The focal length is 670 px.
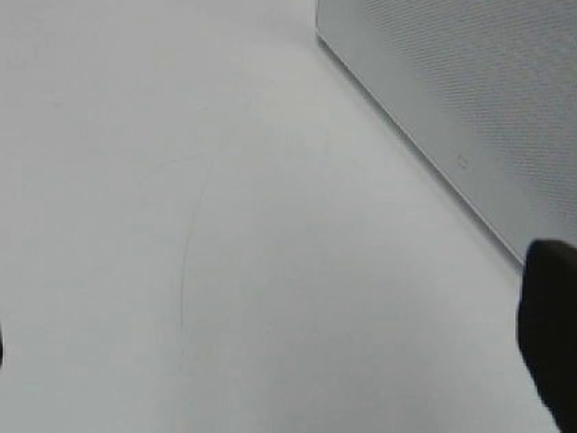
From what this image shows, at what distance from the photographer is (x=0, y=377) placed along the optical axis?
1.229ft

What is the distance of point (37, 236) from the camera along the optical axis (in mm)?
428

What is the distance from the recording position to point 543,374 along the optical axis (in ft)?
0.393

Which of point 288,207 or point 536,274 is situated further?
point 288,207

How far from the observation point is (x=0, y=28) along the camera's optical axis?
54.6 centimetres

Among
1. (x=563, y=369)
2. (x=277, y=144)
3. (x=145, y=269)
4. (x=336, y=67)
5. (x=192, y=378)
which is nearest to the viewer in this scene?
(x=563, y=369)

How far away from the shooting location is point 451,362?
0.393 meters

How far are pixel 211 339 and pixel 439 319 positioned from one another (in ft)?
0.435

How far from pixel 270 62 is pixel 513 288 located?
250 mm

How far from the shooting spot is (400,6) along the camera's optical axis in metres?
0.424

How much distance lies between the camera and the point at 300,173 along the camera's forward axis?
1.534 feet

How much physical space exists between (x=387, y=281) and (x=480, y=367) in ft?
0.229

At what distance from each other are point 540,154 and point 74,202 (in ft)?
0.945

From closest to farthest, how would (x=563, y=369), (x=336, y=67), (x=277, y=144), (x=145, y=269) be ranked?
(x=563, y=369) < (x=145, y=269) < (x=277, y=144) < (x=336, y=67)

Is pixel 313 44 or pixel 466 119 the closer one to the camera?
pixel 466 119

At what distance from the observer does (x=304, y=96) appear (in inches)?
20.18

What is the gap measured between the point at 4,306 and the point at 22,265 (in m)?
0.028

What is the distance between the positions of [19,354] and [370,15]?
1.008ft

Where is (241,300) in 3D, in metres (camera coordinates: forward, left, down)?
(0.408, 0.028, 0.050)

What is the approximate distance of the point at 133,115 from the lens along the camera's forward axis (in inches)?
19.41

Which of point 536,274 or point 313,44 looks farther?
point 313,44

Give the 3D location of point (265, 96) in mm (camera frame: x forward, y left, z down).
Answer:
(511, 18, -92)

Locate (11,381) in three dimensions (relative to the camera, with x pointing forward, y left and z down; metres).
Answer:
(0.374, 0.150, 0.089)
